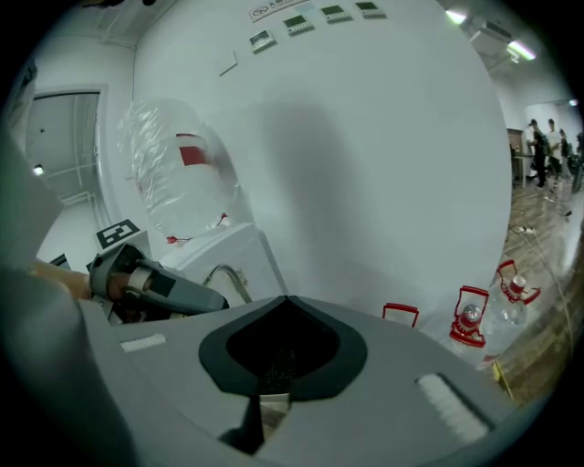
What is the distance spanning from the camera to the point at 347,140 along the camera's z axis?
296 millimetres

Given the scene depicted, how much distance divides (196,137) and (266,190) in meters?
0.265

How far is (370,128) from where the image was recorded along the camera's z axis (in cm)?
26.6

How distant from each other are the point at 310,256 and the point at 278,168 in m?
0.302

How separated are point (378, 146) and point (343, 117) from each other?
4.44 inches

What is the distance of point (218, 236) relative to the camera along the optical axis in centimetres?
34.5

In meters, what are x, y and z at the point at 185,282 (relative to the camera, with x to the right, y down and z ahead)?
(-0.100, 0.049, 0.107)

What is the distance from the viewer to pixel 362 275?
1.451 feet

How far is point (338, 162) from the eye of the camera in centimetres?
32.5

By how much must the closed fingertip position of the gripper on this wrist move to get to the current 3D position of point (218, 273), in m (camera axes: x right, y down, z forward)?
(-0.174, 0.051, 0.202)

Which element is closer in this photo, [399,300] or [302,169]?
[302,169]

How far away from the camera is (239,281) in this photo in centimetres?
36.7

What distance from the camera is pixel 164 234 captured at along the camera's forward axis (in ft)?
1.055

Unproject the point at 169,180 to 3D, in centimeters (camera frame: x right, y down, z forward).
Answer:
(-30.3, -12.5, 26.2)

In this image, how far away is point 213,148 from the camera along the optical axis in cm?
40.0

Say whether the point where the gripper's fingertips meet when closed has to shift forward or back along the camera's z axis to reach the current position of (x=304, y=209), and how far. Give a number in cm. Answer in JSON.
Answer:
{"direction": "forward", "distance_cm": 29.7}

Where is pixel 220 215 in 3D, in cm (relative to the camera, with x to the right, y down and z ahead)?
(-21.9, -4.6, 39.2)

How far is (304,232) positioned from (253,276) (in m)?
0.217

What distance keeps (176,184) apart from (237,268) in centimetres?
27.7

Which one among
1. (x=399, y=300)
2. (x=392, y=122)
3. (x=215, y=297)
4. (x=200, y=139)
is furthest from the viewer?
(x=399, y=300)

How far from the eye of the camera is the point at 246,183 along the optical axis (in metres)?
0.422

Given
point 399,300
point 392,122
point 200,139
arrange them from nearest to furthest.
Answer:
point 392,122 < point 200,139 < point 399,300

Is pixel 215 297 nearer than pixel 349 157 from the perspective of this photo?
Yes

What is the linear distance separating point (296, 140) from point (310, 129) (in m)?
0.048

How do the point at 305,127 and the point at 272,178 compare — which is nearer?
the point at 305,127

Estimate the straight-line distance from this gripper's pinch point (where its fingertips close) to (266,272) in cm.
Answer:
39.7

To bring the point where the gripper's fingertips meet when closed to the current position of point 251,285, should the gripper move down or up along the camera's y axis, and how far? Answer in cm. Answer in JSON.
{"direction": "down", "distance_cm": 12.1}
